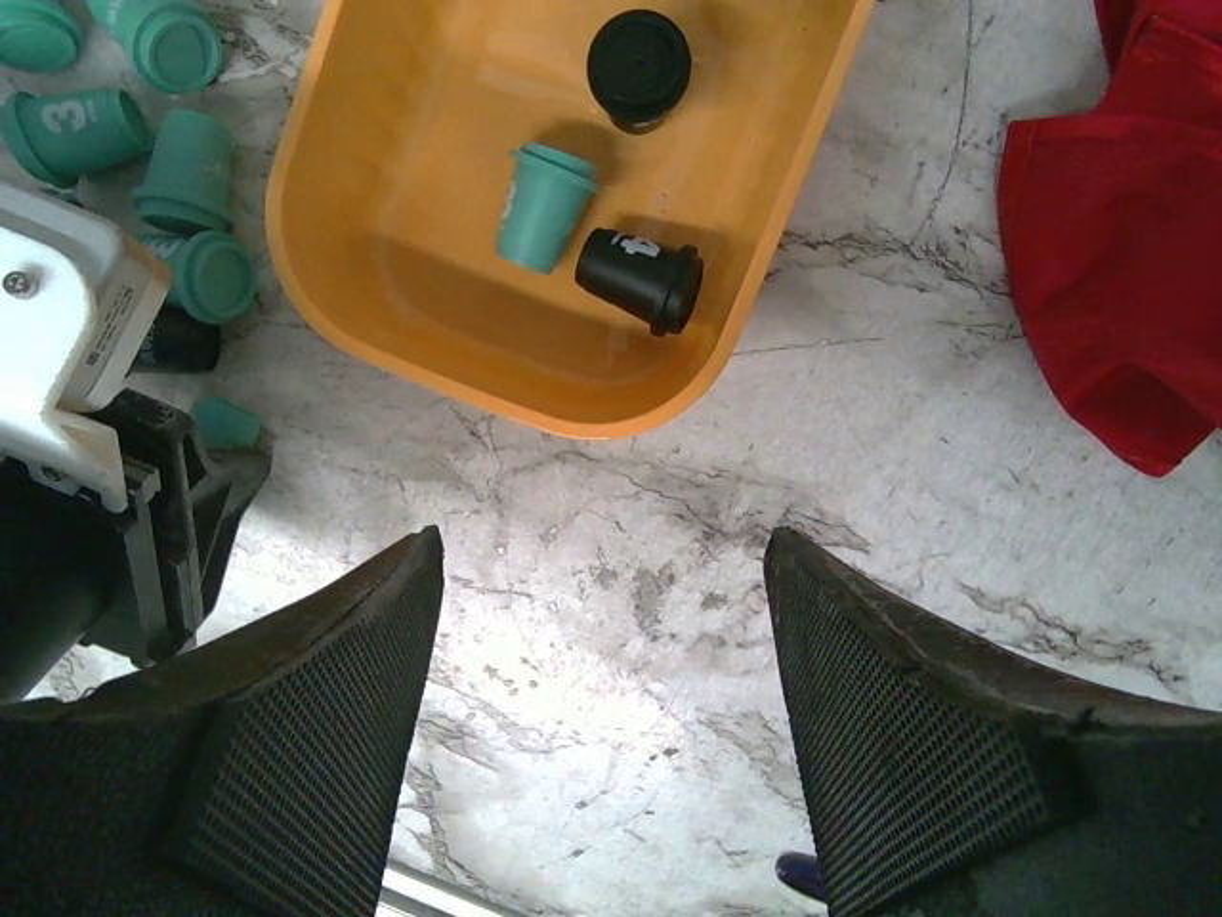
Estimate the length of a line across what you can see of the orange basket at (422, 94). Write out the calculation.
Real span ≈ 16.9 cm
Opposite edges: (270, 218), (785, 218)
Span in pixels = 785 - 270 = 515 px
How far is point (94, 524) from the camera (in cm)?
20.1
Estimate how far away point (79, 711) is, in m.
0.062
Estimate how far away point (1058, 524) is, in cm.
30.7
